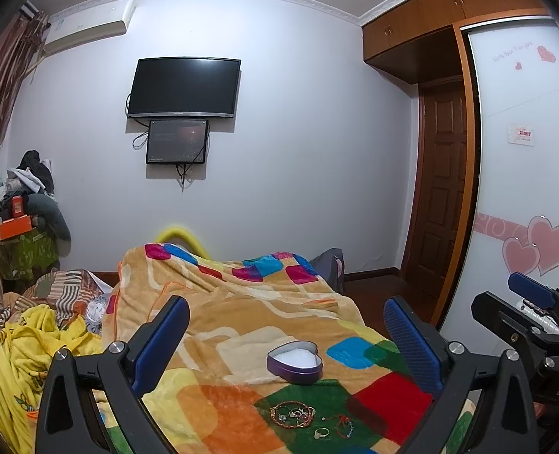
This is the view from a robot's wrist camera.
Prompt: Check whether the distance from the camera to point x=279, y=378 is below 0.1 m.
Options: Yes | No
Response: No

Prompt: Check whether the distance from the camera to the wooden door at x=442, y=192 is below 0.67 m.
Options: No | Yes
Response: No

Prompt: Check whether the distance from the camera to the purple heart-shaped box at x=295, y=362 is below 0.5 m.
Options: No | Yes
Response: Yes

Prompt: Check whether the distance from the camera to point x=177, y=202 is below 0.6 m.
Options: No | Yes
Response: No

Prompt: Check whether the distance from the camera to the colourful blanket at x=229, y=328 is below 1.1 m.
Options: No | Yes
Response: Yes

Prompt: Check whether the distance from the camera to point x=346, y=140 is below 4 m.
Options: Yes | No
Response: Yes

